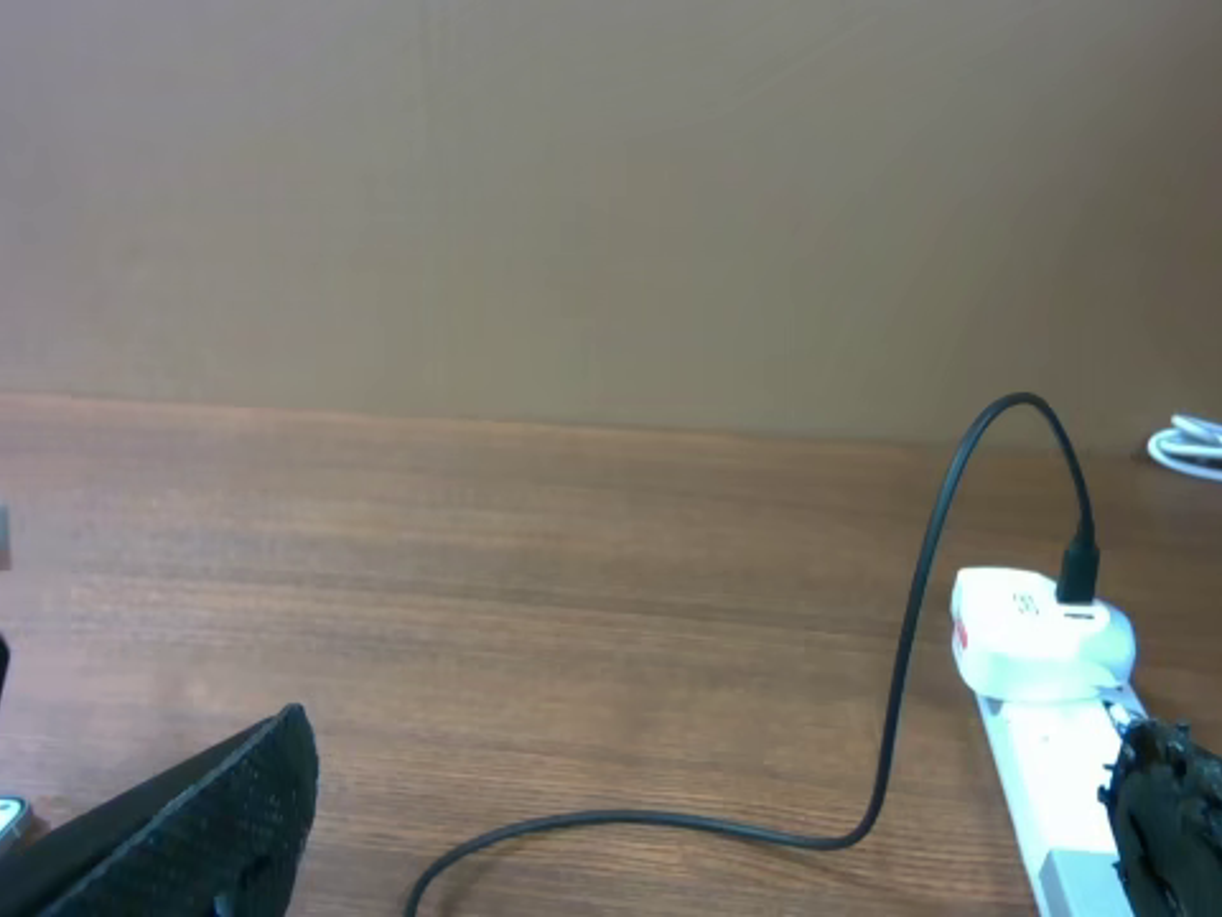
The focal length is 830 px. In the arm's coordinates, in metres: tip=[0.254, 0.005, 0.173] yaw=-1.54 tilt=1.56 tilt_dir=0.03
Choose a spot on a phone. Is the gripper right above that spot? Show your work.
Phone: pixel (1, 811)
Going straight down, the gripper lands: below the image
Gap right in the image ~ -0.248 m
Gap up in the image ~ 0.137 m
Image right, in the arm's axes = (cos(yaw), sin(yaw)) = (cos(-1.54), sin(-1.54)) = (0.031, -1.000)
Image up, in the arm's axes = (-sin(yaw), cos(yaw)) = (1.000, 0.031)
Move = gap right * image right + gap up * image up = -0.248 * (0.031, -1.000) + 0.137 * (1.000, 0.031) = (0.129, 0.252) m
New position = tip + move = (0.254, 0.005) + (0.129, 0.252) = (0.383, 0.257) m
Distance to move = sqrt(0.129**2 + 0.252**2) = 0.283 m
Lined up (within 0.02 m)? 0.283 >= 0.02, so no
